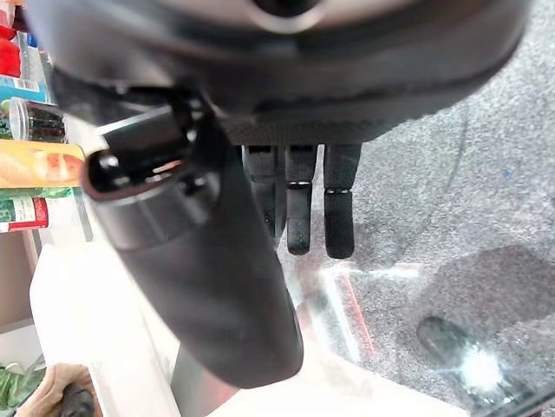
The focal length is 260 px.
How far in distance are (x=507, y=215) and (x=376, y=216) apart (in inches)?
7.67

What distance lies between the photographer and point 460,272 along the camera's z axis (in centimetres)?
44.1

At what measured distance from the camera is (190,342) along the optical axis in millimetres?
77

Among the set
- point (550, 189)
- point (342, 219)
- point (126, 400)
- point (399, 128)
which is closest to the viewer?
point (342, 219)

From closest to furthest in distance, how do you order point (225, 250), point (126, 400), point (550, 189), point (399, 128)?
point (225, 250) → point (126, 400) → point (550, 189) → point (399, 128)

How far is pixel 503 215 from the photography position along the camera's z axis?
40.2 centimetres

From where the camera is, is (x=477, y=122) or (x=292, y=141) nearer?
(x=292, y=141)

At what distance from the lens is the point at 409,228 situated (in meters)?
0.484

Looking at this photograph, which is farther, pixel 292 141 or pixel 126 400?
pixel 126 400

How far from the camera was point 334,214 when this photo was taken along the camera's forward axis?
13.9 centimetres

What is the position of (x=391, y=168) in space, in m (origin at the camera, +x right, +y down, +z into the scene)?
(0.218, -0.086, 0.493)

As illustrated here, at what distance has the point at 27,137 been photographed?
0.414 meters

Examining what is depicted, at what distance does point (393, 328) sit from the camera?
51.4 centimetres

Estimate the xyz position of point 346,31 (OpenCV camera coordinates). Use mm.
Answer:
(11, -29, 42)

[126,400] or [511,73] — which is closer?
[126,400]

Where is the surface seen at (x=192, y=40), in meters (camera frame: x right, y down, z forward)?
(-0.013, -0.028, 0.042)

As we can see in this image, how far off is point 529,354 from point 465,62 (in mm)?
562

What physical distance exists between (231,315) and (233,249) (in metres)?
0.021

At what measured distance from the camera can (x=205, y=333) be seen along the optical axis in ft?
0.242

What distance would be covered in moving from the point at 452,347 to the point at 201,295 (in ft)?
1.790

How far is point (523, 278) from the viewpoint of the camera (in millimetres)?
395

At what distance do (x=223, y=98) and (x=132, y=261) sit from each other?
4.0 centimetres

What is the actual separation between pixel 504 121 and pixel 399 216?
8.16 inches
